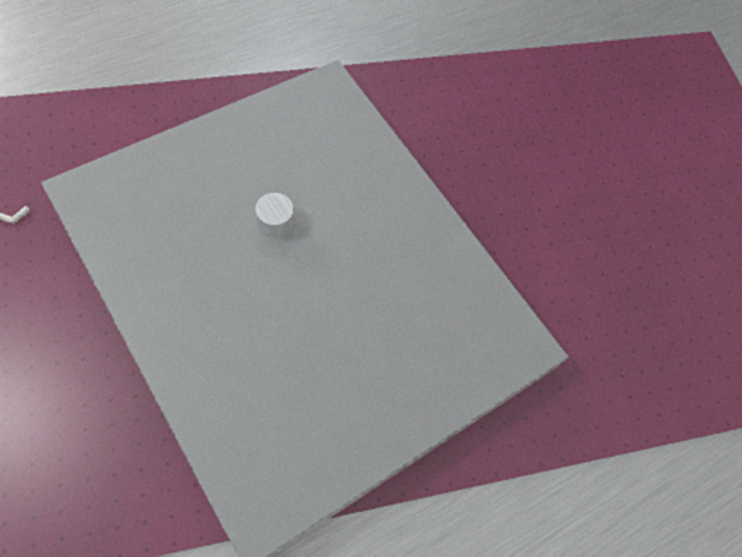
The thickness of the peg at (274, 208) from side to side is 1.7 cm.
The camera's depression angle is 64 degrees.
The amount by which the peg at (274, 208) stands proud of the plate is 1.3 cm.
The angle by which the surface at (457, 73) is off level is 0 degrees.
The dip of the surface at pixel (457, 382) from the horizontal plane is 0 degrees.
